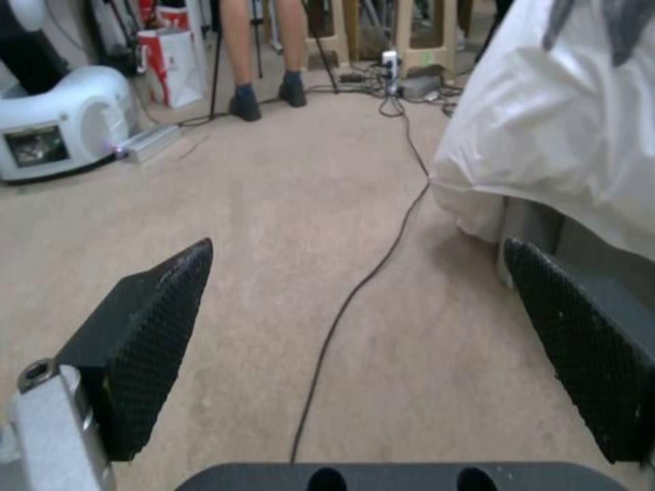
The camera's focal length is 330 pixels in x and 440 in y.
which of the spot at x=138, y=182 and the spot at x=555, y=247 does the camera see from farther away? spot at x=138, y=182
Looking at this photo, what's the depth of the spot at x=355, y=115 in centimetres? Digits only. 168
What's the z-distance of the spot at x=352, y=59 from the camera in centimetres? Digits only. 251
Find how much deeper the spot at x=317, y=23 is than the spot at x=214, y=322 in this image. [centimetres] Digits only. 163
